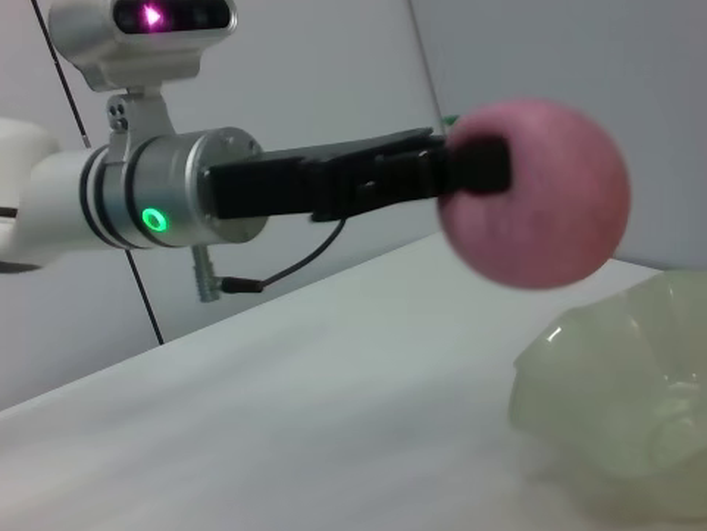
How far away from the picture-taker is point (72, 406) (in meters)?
0.782

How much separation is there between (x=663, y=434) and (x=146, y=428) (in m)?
0.388

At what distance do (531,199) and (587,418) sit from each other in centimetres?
18.6

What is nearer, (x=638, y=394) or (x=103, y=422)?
(x=638, y=394)

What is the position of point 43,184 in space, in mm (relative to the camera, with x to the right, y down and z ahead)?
(-170, -44, 486)

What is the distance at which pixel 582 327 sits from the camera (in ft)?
1.759

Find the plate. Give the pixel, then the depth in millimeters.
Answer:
[666, 380], 536 millimeters

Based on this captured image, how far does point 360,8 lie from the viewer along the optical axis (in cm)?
89.9

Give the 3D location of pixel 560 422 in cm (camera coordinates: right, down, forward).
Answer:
(11.2, 8.5, 48.8)

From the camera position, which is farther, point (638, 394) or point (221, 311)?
point (221, 311)

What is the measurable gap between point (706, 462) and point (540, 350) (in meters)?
0.148

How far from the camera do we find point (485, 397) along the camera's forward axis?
60.1 cm

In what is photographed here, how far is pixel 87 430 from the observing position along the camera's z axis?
28.51 inches

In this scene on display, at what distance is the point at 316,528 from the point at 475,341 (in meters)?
0.236

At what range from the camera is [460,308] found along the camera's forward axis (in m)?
0.764

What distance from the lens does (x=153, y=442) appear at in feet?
2.198

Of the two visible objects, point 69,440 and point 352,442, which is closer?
point 352,442

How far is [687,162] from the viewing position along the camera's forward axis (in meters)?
0.659
